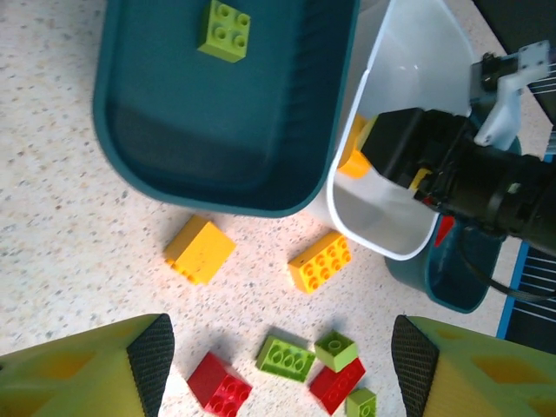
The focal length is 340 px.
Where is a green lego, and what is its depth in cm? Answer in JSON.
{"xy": [224, 26], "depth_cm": 24.5}
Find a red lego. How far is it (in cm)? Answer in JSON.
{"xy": [331, 387], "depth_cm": 35.7}
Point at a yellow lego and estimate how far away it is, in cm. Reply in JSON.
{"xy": [200, 249], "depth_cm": 24.5}
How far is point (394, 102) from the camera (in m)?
0.392
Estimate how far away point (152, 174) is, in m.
0.245
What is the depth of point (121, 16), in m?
0.221
